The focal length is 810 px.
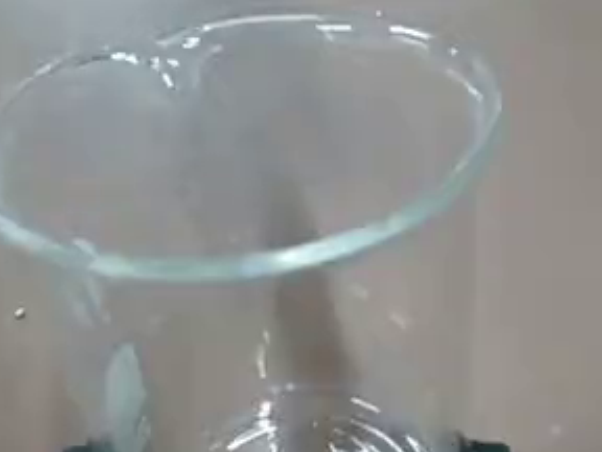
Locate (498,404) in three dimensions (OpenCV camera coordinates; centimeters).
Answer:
(4.7, 4.3, 19.3)

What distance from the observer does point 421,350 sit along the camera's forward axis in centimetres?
21.2

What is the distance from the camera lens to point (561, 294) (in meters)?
0.222

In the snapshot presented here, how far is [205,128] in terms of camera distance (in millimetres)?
200

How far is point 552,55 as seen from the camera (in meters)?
0.344

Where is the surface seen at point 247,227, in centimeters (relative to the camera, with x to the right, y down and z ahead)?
(-1.4, 0.0, 21.6)

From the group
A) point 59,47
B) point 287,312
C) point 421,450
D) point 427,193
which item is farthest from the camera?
point 59,47

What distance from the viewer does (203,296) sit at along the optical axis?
0.192m

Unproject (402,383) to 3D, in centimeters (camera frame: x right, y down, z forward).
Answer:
(2.5, 3.9, 20.2)

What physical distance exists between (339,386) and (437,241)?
6.7cm

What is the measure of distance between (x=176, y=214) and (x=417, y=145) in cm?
6.6

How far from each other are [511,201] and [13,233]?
0.499 ft

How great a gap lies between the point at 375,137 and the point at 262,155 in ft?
0.094

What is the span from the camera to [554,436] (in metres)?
0.184

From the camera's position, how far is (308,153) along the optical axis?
200 mm

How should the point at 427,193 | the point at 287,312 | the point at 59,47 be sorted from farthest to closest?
the point at 59,47 → the point at 427,193 → the point at 287,312

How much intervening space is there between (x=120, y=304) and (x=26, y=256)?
0.205 feet

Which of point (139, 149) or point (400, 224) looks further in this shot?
point (400, 224)

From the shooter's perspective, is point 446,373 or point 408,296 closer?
point 446,373

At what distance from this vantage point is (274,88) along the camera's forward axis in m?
0.192

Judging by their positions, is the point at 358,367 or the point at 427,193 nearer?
the point at 358,367

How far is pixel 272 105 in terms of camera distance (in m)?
0.194

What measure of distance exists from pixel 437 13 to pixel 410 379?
244mm
